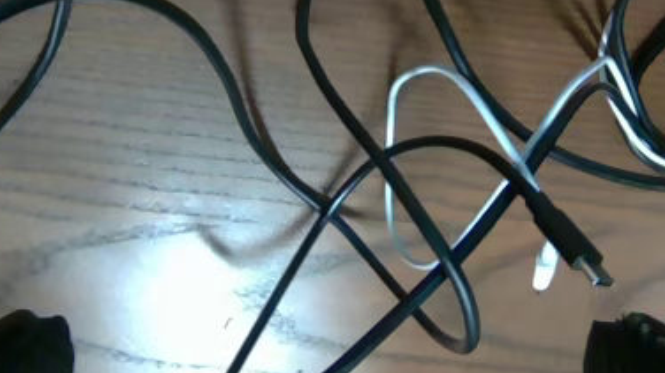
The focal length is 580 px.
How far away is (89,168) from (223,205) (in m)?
0.056

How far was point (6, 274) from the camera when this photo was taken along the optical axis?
24.0 cm

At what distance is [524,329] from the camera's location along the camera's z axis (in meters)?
0.308

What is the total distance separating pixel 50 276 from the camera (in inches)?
9.62

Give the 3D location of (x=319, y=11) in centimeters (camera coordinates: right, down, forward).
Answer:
(-0.5, -7.0, 22.6)

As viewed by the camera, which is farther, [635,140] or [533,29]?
[635,140]

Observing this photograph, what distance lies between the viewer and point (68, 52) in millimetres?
213

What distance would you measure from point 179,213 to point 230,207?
0.022 metres

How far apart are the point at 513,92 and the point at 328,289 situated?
12.4 cm

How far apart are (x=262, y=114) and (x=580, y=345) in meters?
0.218

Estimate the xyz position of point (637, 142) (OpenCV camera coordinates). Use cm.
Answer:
(14.8, -2.2, 27.7)

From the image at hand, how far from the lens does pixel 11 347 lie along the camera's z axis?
8.7cm

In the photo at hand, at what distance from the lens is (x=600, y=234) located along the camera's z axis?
0.296 meters

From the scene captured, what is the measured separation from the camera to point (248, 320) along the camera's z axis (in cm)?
27.2

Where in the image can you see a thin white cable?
[423, 69]

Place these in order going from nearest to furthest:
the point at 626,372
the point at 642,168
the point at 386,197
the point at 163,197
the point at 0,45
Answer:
the point at 626,372 → the point at 0,45 → the point at 163,197 → the point at 386,197 → the point at 642,168

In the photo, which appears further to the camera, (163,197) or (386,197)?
(386,197)

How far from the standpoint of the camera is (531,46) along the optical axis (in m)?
0.250
